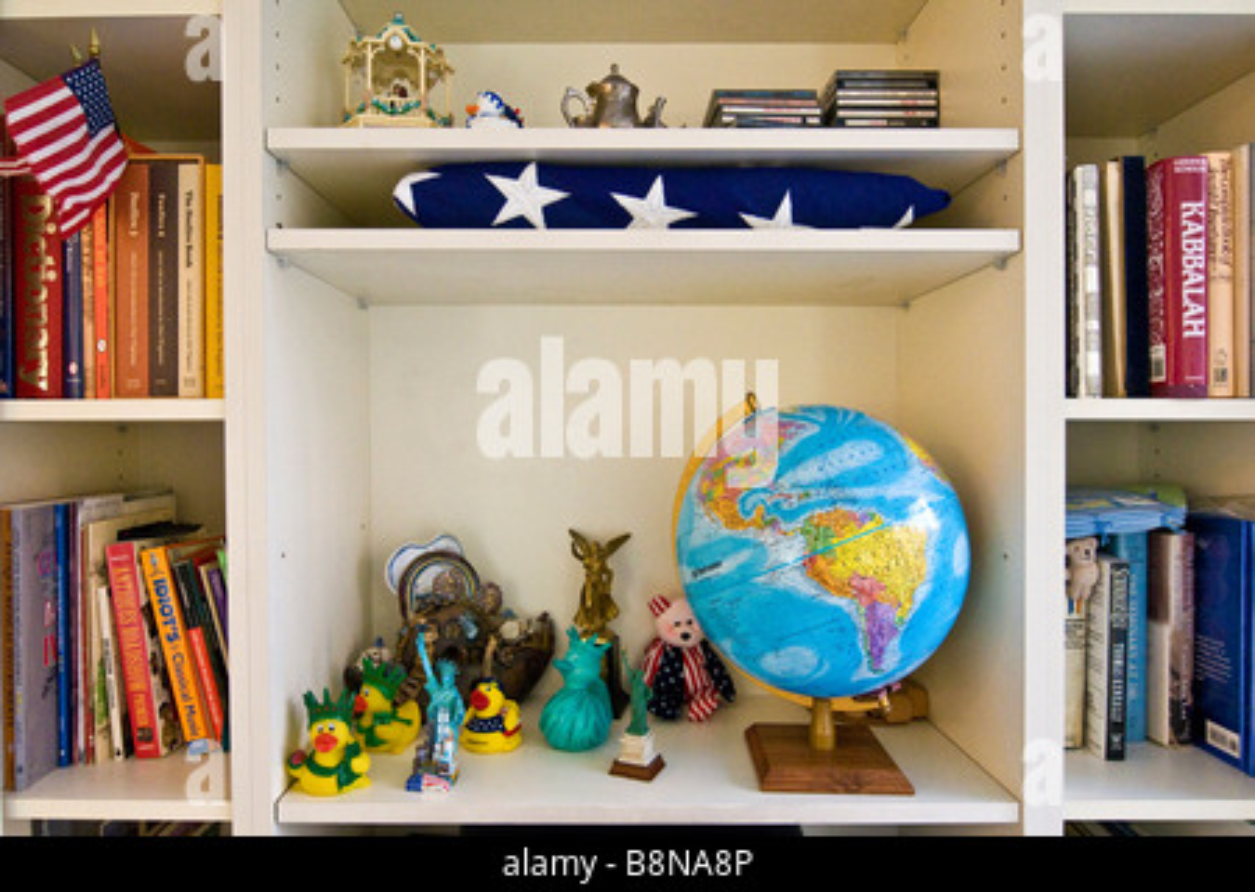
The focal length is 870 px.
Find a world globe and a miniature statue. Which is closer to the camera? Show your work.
World globe: pixel (821, 550), depth ≈ 82.9 cm
Miniature statue: pixel (578, 698), depth ≈ 98.8 cm
Compare the depths: 82.9 < 98.8
Closer: world globe
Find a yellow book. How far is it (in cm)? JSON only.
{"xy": [213, 280], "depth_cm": 89.5}
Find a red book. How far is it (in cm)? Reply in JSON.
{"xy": [1178, 274], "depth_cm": 89.5}
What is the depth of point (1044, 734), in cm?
85.7
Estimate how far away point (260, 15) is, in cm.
85.3
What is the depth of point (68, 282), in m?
0.900
